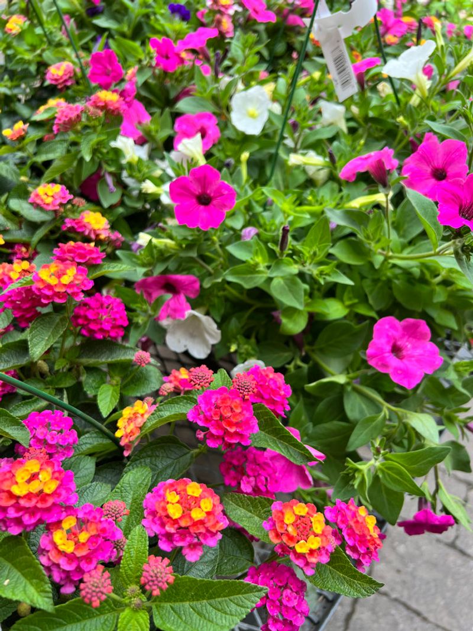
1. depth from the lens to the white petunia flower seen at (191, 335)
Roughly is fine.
approx. 0.69 m
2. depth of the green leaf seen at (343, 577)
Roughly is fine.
approx. 0.50 m
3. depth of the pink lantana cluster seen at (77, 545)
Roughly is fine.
approx. 0.46 m
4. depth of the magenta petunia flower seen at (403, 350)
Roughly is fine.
approx. 0.63 m
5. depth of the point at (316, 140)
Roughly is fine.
approx. 0.76 m
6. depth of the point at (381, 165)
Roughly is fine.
approx. 0.62 m
